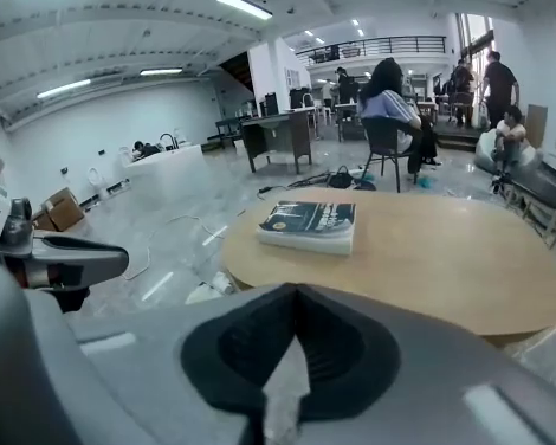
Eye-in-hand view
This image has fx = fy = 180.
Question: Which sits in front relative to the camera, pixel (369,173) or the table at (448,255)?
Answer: the table at (448,255)

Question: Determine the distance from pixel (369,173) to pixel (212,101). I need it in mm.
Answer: 5840 mm

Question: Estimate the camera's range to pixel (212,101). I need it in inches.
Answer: 199.9 in

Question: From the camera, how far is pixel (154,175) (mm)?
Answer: 2019 mm

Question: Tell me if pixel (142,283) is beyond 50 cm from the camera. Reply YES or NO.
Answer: YES

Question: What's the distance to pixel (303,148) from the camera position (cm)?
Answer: 216.6 cm

